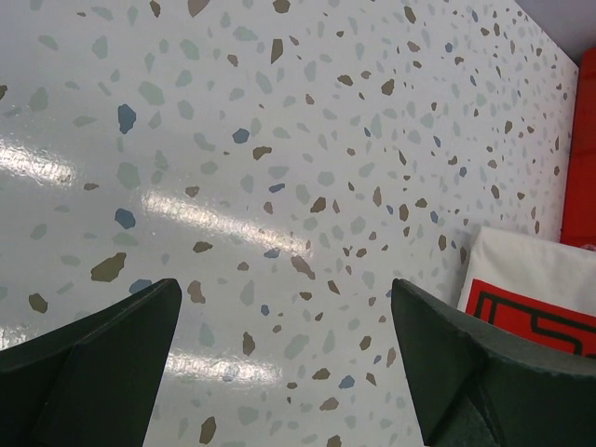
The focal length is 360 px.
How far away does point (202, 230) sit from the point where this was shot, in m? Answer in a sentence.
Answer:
Point (202, 230) sits about 0.29 meters away.
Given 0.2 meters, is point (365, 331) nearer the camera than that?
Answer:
No
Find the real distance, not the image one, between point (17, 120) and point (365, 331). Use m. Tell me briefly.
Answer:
Roughly 0.33 meters.
